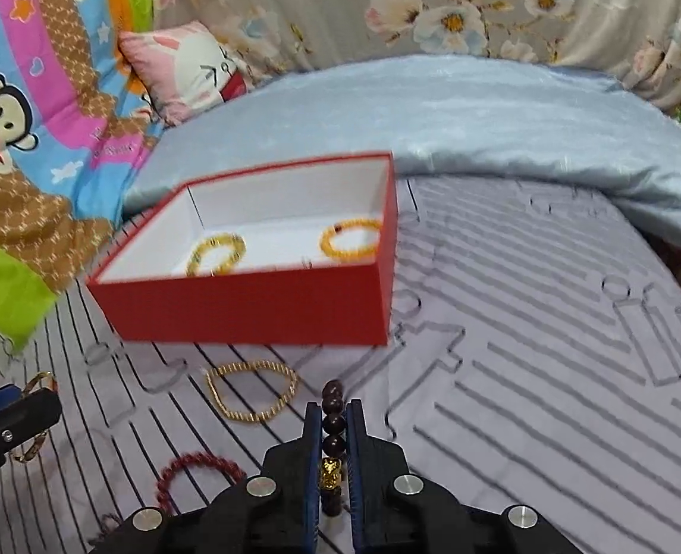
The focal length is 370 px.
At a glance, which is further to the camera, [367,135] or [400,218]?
[367,135]

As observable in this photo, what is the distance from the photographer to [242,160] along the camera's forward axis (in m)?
0.482

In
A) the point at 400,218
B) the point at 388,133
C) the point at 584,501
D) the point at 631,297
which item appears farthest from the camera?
the point at 388,133

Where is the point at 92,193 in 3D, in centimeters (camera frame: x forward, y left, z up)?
(50.0, 40.5, 15.1)

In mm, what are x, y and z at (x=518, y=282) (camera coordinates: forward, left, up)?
(257, -135, -1)

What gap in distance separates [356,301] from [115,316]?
0.649 feet

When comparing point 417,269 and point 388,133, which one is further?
point 388,133

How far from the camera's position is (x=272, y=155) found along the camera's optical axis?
47.7 centimetres

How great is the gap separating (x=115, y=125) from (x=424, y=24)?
901 mm

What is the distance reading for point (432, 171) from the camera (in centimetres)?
41.8

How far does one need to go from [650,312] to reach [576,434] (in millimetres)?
133

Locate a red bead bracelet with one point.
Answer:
(199, 458)

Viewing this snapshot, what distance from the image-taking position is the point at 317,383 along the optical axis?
21.8cm

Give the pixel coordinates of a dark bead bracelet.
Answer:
(333, 390)

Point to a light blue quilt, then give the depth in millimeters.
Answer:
[482,115], 535 millimeters

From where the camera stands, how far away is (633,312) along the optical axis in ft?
0.689

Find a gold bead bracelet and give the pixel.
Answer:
(218, 392)

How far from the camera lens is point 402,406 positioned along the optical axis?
196mm

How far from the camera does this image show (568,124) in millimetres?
498

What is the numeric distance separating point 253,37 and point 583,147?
1045 millimetres

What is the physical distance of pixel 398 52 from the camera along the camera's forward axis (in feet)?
3.297
